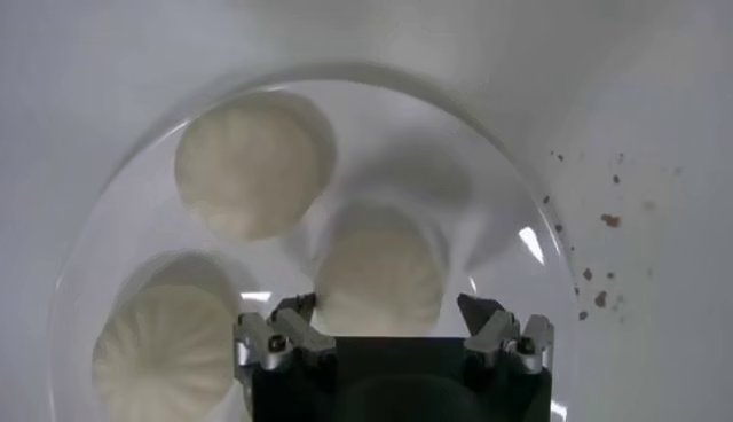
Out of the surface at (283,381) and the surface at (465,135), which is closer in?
surface at (283,381)
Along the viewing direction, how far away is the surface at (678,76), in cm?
26.4
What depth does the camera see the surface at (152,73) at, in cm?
23.6
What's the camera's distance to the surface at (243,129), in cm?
21.7
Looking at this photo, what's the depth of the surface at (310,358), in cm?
14.7
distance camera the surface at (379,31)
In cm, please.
24.7
